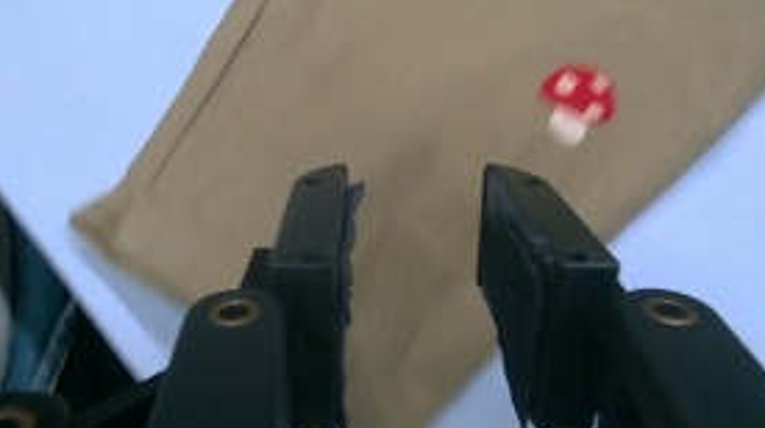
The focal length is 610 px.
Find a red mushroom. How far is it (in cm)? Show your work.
Position in the image: (574, 87)
Opposite edges: (555, 74), (592, 123)
Size in the image = sqrt((592 - 555)^2 + (123 - 74)^2) = 61 px
True size: about 2.0 cm
Distance = focal length * true size / size in the image = 610 * 2.0 / 61 = 20.0 cm
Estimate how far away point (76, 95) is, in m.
0.200
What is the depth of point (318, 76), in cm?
20.3
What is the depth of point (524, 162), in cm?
19.1
